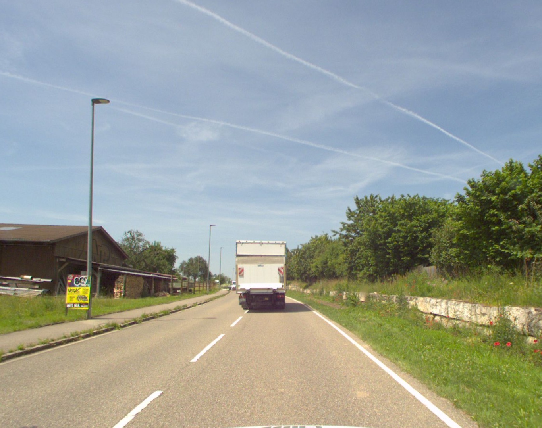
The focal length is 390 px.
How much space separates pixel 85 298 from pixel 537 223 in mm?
15139

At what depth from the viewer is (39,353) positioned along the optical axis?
8.12 meters

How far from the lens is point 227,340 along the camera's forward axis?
31.8 ft

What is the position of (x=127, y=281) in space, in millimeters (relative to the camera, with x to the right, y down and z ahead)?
(-11523, 5491, 31162)

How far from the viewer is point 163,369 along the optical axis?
6524mm

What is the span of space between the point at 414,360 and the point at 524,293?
4.00m

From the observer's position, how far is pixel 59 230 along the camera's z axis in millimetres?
36328

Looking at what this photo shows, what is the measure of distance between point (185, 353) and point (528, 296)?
7854 millimetres

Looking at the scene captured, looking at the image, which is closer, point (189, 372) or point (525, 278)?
point (189, 372)

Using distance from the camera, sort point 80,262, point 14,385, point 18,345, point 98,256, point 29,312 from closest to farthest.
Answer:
point 14,385
point 18,345
point 29,312
point 80,262
point 98,256

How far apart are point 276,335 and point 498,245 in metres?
7.50

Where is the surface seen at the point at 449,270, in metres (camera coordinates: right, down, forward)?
(7.95, 2.48, 16.58)

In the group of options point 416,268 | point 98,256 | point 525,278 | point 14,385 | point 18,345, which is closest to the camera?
point 14,385

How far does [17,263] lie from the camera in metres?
31.2

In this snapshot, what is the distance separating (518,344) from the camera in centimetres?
739

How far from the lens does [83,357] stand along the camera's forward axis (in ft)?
24.8

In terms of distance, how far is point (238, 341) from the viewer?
969 centimetres

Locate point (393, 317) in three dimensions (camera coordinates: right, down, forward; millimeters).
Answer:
(4610, 3822, 13864)

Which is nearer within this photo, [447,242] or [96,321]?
[96,321]

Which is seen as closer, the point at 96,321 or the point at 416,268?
the point at 96,321

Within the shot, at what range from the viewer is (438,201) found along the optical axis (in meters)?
24.8

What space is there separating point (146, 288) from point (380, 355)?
31619 millimetres

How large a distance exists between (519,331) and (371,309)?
420 inches
